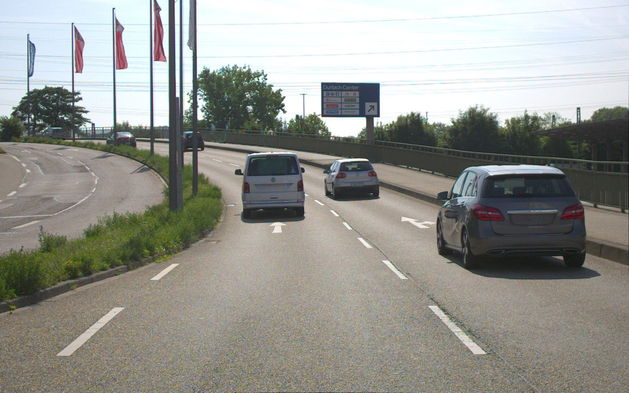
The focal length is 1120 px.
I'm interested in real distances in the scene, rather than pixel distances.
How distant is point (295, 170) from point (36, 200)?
11.5 m

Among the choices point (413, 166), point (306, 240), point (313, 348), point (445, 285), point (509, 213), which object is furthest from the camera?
point (413, 166)

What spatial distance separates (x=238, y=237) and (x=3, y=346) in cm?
1315

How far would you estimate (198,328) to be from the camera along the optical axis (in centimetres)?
1011

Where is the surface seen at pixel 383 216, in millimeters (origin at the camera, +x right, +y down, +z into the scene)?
(1777, 602, 28060)

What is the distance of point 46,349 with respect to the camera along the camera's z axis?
9012 millimetres

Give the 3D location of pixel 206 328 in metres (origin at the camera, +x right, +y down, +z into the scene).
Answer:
(-0.96, 1.22, 10.12)

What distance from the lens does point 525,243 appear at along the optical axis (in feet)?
50.6

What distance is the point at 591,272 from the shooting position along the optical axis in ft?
48.6

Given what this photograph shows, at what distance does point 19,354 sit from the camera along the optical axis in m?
8.82

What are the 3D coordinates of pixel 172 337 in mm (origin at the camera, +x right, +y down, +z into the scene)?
(-1204, 1241, 9686)

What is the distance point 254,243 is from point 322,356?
1166 centimetres

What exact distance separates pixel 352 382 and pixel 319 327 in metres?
2.43

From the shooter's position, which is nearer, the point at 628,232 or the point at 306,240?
the point at 628,232

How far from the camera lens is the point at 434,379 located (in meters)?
7.98

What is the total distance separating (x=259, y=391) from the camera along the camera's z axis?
7.46m

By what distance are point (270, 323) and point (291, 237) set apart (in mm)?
11521

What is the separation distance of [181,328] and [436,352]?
248 cm

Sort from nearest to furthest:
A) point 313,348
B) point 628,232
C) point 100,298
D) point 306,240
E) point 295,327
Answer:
1. point 313,348
2. point 295,327
3. point 100,298
4. point 628,232
5. point 306,240

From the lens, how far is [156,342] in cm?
954

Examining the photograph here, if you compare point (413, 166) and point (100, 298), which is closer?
point (100, 298)

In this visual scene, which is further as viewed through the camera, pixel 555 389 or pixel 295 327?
pixel 295 327

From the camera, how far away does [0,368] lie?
8257mm
